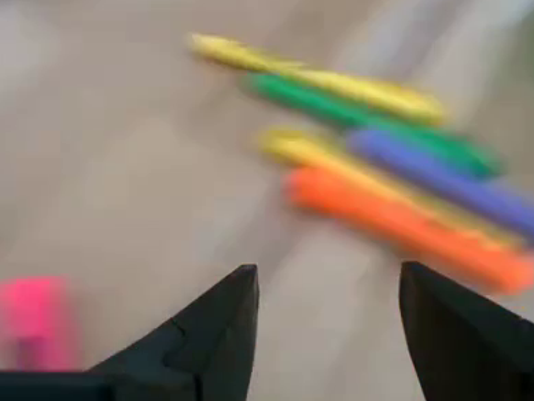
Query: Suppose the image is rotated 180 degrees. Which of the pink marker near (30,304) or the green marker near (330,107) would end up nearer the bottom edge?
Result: the green marker
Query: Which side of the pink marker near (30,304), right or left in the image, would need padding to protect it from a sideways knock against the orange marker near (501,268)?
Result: right
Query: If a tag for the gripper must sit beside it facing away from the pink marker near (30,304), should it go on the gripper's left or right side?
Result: right
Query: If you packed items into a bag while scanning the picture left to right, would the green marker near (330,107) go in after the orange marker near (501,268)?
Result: no
